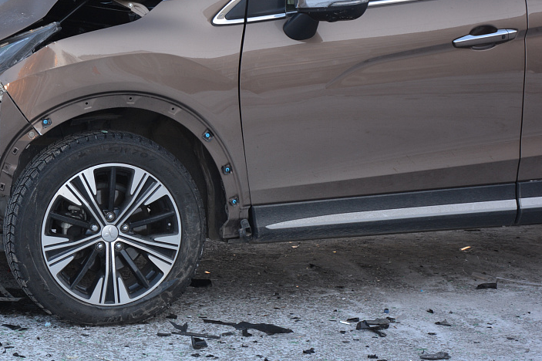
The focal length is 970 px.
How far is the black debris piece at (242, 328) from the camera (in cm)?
389.1
